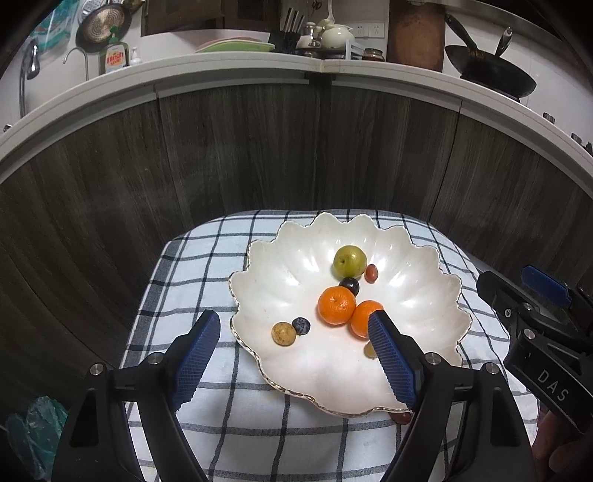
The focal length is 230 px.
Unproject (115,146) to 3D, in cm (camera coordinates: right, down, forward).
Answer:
(-30.8, -18.2, 27.1)

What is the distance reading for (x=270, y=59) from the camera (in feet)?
1.195

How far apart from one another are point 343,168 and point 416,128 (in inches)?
10.15

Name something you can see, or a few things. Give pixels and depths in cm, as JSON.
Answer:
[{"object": "dark grape", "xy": [349, 285], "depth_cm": 28.8}, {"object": "green plum", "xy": [348, 261], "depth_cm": 30.1}, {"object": "small red fruit", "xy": [371, 273], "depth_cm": 31.8}, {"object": "blueberry", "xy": [301, 325], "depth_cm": 25.5}]

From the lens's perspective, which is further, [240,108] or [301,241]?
[240,108]

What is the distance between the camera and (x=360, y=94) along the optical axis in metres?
0.456

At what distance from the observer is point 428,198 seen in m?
0.476

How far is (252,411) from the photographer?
0.192 m

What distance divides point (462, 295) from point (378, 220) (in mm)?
230

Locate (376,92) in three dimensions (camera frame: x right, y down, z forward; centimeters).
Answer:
(20.3, -38.6, 42.5)

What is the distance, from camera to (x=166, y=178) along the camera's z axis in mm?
383

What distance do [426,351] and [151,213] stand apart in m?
0.518

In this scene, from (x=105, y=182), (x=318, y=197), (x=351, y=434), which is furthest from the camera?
(x=318, y=197)

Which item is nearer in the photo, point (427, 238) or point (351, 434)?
point (351, 434)

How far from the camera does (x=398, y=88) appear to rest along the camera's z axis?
0.380m

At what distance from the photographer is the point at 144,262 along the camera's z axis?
426 millimetres

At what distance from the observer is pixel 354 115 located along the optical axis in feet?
1.654

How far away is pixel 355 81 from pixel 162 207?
21.74 inches
